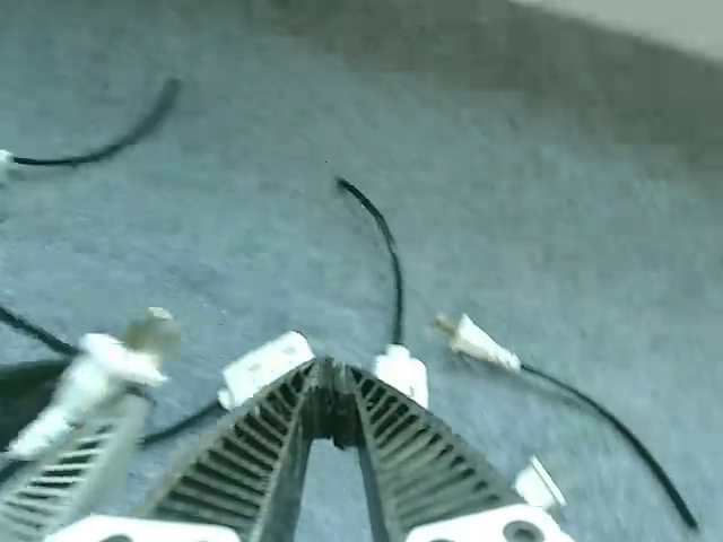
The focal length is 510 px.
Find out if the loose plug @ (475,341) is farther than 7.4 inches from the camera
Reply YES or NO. YES
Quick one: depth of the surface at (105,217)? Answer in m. The surface at (105,217) sits about 0.326 metres away.
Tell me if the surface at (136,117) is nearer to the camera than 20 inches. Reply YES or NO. YES
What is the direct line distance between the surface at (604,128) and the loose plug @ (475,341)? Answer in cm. Roughly 18.3 centimetres in a straight line.
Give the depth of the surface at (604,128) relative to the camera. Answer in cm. About 36.0 centimetres.
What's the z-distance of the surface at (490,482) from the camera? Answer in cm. It's 8.5 centimetres away.
